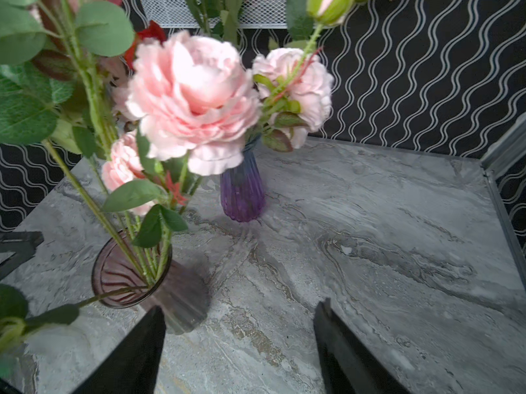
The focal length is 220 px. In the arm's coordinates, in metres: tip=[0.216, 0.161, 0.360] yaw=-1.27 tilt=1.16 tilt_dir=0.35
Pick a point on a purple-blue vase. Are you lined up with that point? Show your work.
Purple-blue vase: pixel (242, 196)
Going straight down, the gripper lands at: (262, 372)
Error right in the image: about -0.028 m
Error up in the image: about 0.276 m
Image right, in the arm's axes = (cos(yaw), sin(yaw)) = (cos(-1.27), sin(-1.27)) = (0.296, -0.955)
Image up, in the arm's axes = (-sin(yaw), cos(yaw)) = (0.955, 0.296)
Move = error right * image right + error up * image up = -0.028 * (0.296, -0.955) + 0.276 * (0.955, 0.296) = (0.255, 0.108) m
Target = tip + move = (0.216, 0.161) + (0.255, 0.108) = (0.471, 0.269) m
Distance to move = sqrt(0.255^2 + 0.108^2) = 0.277 m
Lined up (within 0.02 m)? 0.277 >= 0.02, so no
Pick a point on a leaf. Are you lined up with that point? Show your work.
Leaf: pixel (104, 30)
Going straight down, the gripper lands at: (262, 372)
Error right in the image: about -0.091 m
Error up in the image: about 0.154 m
Image right, in the arm's axes = (cos(yaw), sin(yaw)) = (cos(-1.27), sin(-1.27)) = (0.296, -0.955)
Image up, in the arm's axes = (-sin(yaw), cos(yaw)) = (0.955, 0.296)
Move = error right * image right + error up * image up = -0.091 * (0.296, -0.955) + 0.154 * (0.955, 0.296) = (0.120, 0.132) m
Target = tip + move = (0.216, 0.161) + (0.120, 0.132) = (0.336, 0.293) m
Distance to move = sqrt(0.120^2 + 0.132^2) = 0.178 m
Lined up (within 0.02 m)? 0.178 >= 0.02, so no
